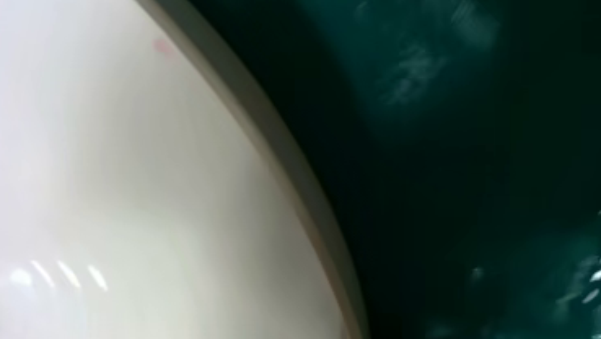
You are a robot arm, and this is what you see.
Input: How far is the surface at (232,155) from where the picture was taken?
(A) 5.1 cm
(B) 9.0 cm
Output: B
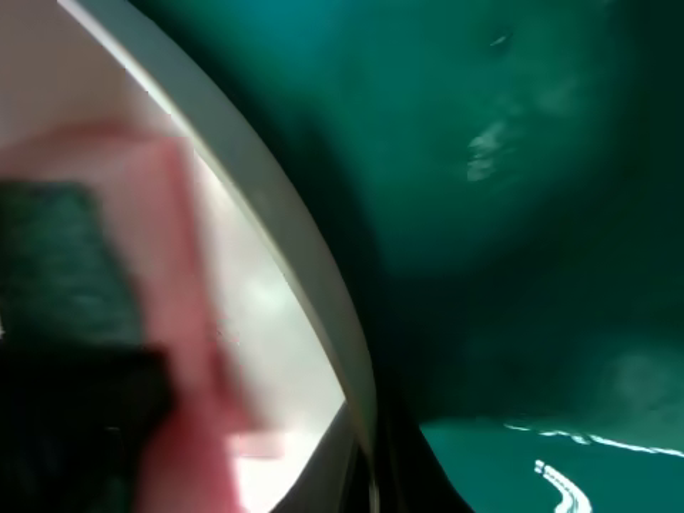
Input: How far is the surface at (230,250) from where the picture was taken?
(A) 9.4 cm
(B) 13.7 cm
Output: A
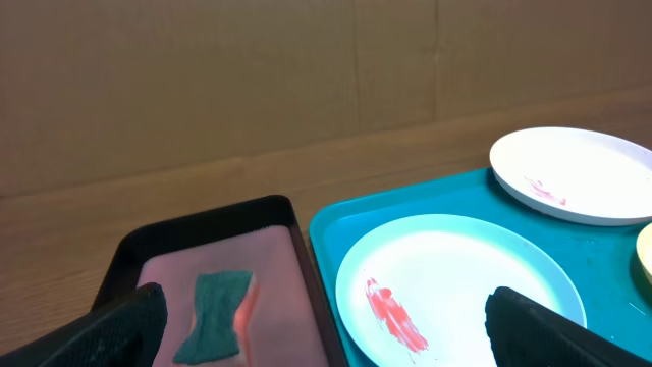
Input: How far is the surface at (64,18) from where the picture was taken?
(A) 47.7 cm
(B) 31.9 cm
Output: A
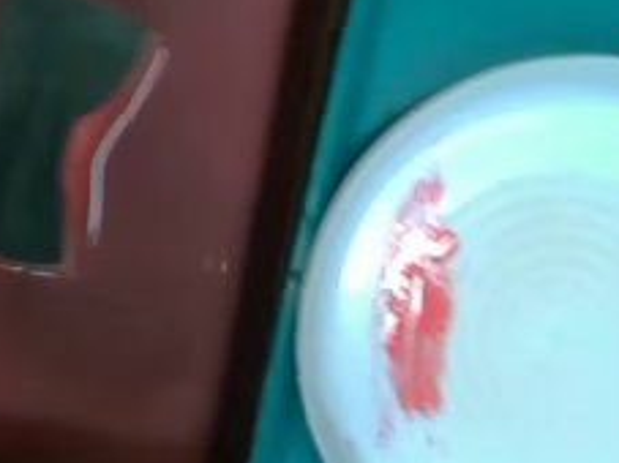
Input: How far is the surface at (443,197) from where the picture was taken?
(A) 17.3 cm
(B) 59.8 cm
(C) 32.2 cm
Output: C
